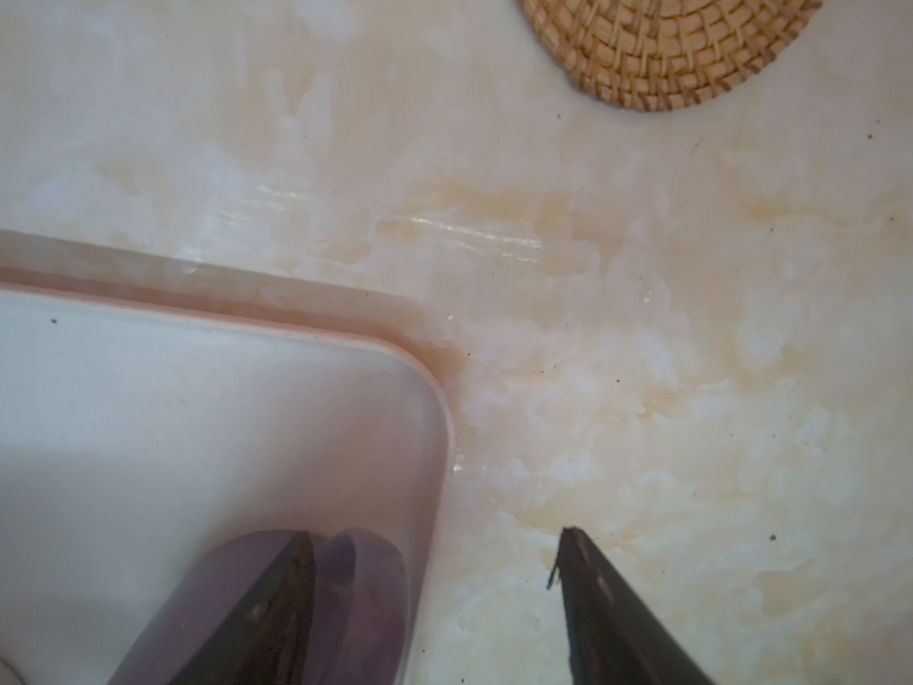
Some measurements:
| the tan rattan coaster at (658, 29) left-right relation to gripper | right |
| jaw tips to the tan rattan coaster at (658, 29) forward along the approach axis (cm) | 8 |
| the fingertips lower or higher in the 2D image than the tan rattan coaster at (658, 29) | lower |
